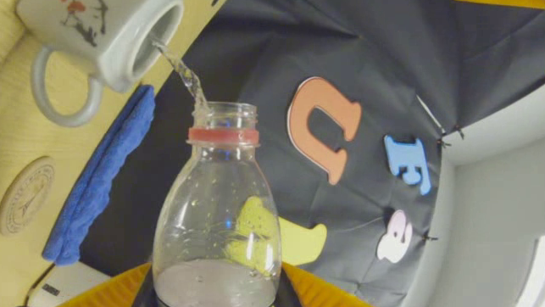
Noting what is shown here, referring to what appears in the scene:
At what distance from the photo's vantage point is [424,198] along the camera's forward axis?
1178 millimetres

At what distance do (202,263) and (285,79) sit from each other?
0.79 meters

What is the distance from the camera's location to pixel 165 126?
0.63 meters

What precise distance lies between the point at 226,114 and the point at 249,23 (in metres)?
0.85

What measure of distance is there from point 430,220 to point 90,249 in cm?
143.3

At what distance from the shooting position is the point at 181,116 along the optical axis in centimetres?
65.2

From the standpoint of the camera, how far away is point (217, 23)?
75.6 cm

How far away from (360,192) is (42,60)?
961 millimetres

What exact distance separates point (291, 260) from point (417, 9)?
3.616 feet

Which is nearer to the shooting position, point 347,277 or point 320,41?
point 347,277

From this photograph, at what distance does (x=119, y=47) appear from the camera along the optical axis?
96 millimetres

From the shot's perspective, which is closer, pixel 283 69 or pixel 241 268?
pixel 241 268

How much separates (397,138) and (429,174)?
1.123ft

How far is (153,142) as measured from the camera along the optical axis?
611 mm

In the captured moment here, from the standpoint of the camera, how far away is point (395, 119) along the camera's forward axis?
1.13 metres

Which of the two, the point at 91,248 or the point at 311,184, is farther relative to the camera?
the point at 311,184

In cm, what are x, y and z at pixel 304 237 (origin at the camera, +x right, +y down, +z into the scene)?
(10.0, 27.2, 75.6)

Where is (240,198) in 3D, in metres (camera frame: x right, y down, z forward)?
(-0.013, 0.021, 0.109)

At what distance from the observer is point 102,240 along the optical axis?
51.1 centimetres

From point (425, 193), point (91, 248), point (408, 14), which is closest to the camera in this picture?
point (91, 248)

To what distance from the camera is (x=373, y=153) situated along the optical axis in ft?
3.30

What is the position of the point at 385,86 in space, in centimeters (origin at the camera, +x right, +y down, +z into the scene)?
(50.7, -31.9, 109.6)

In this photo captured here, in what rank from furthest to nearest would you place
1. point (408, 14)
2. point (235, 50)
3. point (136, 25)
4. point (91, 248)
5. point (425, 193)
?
point (425, 193) > point (408, 14) > point (235, 50) > point (91, 248) > point (136, 25)
